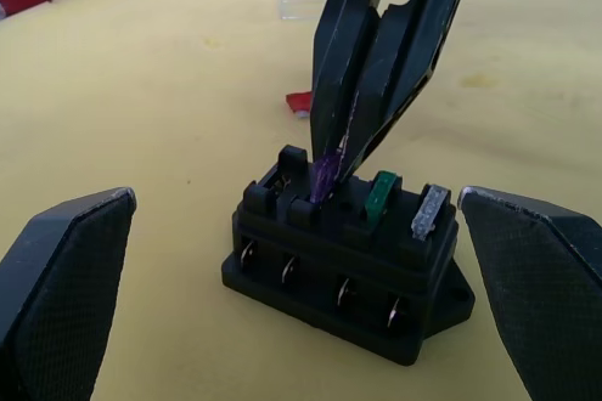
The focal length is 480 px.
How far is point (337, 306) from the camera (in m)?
0.142
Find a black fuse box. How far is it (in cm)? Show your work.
Pixel: (342, 265)
Edge pixels: (243, 199), (474, 299)
Span in pixels = sqrt((474 - 243)^2 + (299 - 199)^2) = 252 px
Actual span ≈ 7.6 cm
Depth = focal length * actual span / span in pixels = 480 * 7.6 / 252 = 14.5 cm
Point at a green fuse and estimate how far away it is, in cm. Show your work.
Pixel: (386, 180)
Edge pixels: (368, 221), (389, 172)
Span in pixels = sqrt((389 - 368)^2 + (221 - 172)^2) = 53 px
Actual span ≈ 1.6 cm
Depth = focal length * actual span / span in pixels = 480 * 1.6 / 53 = 14.5 cm
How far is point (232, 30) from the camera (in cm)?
34.3
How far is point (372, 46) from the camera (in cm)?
13.7
